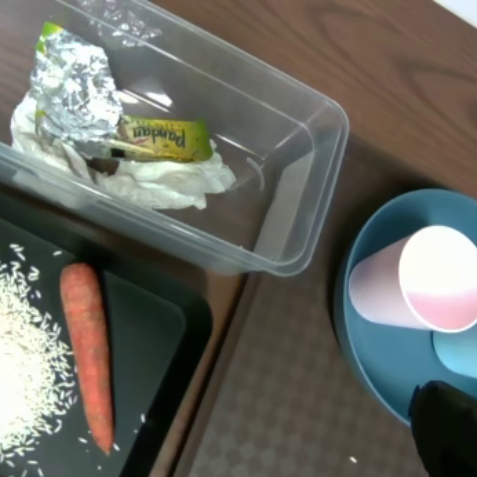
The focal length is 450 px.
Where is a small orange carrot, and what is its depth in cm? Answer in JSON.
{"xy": [80, 290], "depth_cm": 30.9}
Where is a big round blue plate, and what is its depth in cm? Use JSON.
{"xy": [396, 364], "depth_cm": 38.6}
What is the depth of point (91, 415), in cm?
30.4
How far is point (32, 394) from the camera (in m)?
0.311
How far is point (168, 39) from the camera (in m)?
0.307
